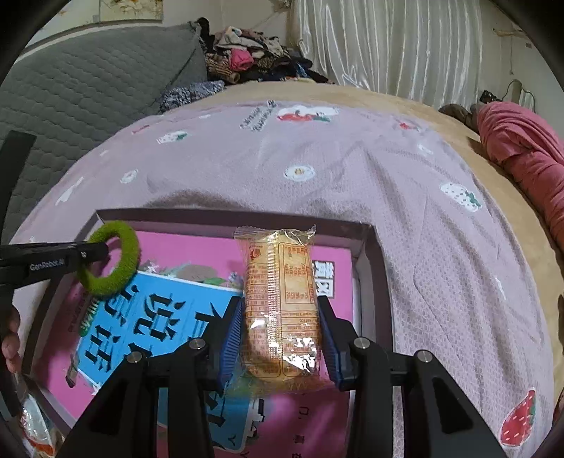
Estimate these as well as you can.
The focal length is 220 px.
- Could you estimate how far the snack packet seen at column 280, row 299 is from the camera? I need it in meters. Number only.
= 0.104
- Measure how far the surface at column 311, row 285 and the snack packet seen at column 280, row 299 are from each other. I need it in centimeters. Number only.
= 1.9
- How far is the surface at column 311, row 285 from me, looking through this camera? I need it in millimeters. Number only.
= 112
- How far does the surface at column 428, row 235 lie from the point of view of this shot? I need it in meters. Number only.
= 0.180
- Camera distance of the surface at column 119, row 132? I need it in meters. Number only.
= 0.490
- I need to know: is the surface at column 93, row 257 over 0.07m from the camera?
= yes
